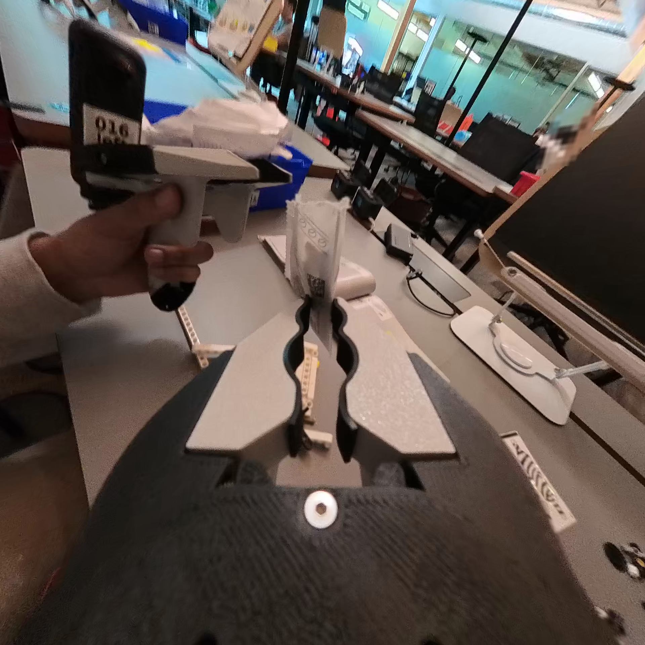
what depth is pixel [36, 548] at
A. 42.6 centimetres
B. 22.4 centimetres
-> B
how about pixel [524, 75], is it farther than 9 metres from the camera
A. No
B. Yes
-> A
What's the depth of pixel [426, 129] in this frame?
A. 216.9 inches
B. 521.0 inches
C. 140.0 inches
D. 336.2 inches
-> C
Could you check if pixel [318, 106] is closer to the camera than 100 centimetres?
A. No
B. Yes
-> A
